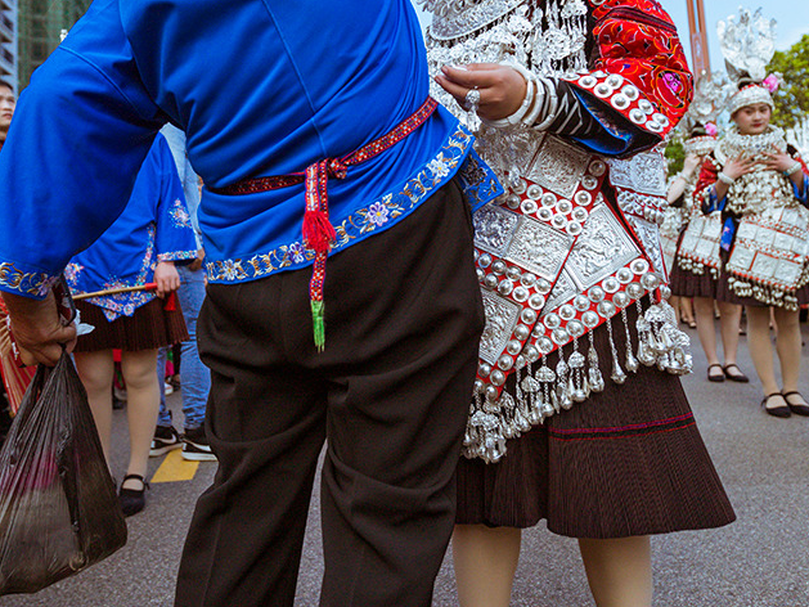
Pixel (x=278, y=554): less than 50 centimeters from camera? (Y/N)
N
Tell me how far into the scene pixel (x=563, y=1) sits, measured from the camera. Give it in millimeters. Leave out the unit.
1422
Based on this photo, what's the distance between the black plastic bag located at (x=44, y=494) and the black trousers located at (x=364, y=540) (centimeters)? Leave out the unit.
49.8
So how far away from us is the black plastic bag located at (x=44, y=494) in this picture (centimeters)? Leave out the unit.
129.8
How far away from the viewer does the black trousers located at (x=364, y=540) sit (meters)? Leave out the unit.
1.015
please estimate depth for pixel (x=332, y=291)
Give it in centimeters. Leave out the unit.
102.8
